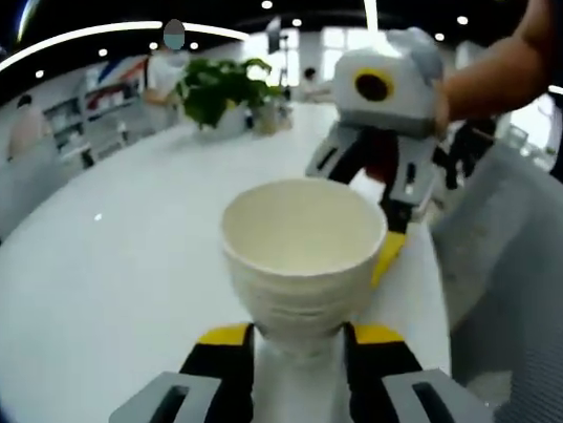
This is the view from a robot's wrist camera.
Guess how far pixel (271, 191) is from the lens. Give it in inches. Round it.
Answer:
5 inches
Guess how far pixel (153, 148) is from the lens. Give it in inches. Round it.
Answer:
30 inches
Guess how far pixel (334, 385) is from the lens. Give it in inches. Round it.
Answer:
5 inches
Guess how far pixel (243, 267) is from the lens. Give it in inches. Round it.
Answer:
3 inches
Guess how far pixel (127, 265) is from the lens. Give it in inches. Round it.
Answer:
9 inches
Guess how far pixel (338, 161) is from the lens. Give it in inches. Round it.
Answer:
7 inches
